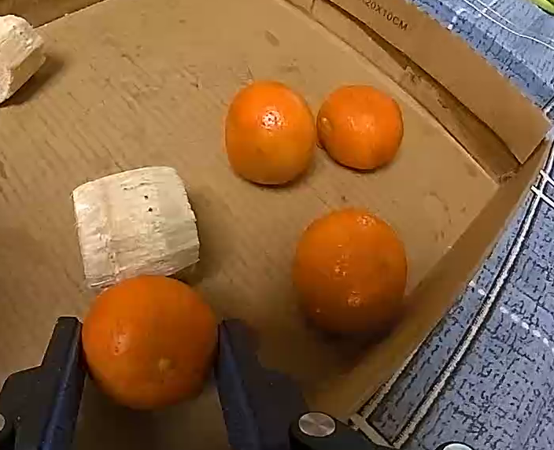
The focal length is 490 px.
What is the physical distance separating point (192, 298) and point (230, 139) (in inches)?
2.49

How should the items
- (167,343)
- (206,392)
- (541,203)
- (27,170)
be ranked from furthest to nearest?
(541,203), (27,170), (206,392), (167,343)

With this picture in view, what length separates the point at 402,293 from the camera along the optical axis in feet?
0.45

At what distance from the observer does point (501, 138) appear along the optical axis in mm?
192

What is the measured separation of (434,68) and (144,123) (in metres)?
0.13

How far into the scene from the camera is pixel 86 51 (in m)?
0.19

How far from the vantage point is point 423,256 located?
6.81 inches

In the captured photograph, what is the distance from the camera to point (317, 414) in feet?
0.28

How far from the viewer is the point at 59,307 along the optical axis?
0.13 m

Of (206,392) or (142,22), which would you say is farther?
(142,22)

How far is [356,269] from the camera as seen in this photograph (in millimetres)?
131

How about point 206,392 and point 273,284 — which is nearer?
point 206,392

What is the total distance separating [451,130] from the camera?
0.21m

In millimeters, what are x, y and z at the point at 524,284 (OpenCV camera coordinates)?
(103, 24, 179)

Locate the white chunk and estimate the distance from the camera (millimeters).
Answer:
[135, 231], 117 millimeters

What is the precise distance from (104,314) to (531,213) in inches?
7.31

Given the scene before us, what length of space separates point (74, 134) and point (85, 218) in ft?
0.20

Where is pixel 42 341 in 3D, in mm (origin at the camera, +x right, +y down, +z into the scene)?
(-66, 35, 124)

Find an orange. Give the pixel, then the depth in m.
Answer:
(151, 341), 0.102 m
